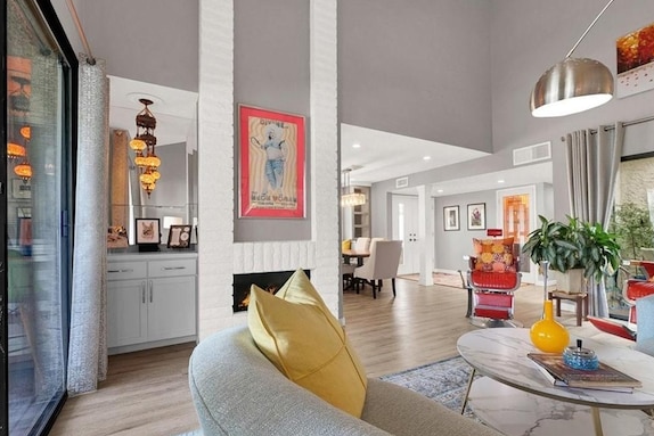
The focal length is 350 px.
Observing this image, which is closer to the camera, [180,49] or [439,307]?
[180,49]

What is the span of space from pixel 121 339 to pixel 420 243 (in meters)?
5.36

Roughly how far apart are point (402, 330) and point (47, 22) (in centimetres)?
366

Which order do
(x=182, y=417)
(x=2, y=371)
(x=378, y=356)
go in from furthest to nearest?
1. (x=378, y=356)
2. (x=182, y=417)
3. (x=2, y=371)

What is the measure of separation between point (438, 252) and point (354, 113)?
620 cm

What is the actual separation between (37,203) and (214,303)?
169 cm

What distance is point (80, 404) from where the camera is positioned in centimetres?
216

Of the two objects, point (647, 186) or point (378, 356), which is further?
point (647, 186)

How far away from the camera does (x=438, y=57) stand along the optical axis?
16.3 feet

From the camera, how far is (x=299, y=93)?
3.83 meters

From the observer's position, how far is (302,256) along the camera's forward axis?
3.72 meters

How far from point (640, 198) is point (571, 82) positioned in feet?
10.3

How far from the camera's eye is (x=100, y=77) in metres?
2.49

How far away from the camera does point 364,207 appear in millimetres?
8607

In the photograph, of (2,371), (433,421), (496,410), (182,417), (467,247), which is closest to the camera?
(433,421)

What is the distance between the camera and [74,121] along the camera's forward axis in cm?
247

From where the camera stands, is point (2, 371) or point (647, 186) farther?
point (647, 186)

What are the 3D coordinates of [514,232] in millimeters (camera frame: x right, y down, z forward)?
(4119, 328, 7516)

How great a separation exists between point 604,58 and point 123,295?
5.93 metres

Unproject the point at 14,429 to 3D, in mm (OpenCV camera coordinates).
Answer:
(-1401, 952, 1566)

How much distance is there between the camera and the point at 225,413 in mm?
634

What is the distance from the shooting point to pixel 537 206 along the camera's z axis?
6.95 metres

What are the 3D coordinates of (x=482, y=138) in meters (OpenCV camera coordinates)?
(2.43, -1.24, 5.38)
